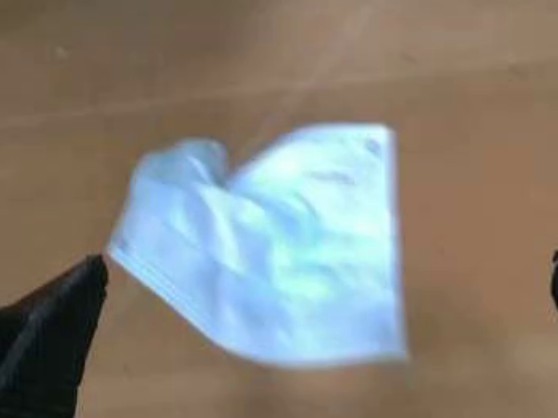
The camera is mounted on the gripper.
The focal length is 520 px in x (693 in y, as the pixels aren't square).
Operator: Distance of the pale blue-white wrapper at (278, 252) from the lens? Answer can't see it if you can't see it.
Robot: Its depth is about 270 millimetres.
